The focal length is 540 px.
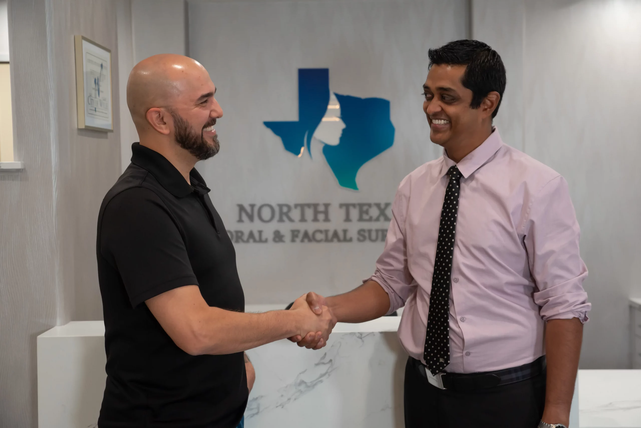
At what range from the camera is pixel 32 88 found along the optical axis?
2.28 meters

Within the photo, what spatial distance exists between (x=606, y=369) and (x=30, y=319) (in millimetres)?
3866

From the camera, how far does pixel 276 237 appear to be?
13.4ft

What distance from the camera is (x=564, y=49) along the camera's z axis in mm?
3984

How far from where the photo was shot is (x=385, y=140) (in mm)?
4035

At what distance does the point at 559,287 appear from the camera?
1.40 metres

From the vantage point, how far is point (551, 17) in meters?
3.97

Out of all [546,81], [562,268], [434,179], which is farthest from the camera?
[546,81]

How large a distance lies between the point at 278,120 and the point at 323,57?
0.58 metres

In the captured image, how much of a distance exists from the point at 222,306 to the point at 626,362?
153 inches

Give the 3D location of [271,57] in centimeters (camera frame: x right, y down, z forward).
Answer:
(-37, -117, 402)

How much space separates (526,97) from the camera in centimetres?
401

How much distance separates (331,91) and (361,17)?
0.58m

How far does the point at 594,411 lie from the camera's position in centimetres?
249

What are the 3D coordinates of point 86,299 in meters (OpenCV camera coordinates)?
(-1.15, 0.42, 2.64)

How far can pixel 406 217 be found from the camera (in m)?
1.72

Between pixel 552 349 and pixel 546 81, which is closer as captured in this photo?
pixel 552 349

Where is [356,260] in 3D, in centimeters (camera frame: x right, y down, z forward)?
(27, 35, 411)

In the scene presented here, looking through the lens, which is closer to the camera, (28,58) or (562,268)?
(562,268)

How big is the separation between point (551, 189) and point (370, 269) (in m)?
2.71

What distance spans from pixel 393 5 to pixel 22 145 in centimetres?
278

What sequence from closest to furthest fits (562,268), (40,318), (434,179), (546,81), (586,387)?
(562,268), (434,179), (40,318), (586,387), (546,81)

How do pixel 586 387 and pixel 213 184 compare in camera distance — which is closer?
pixel 586 387
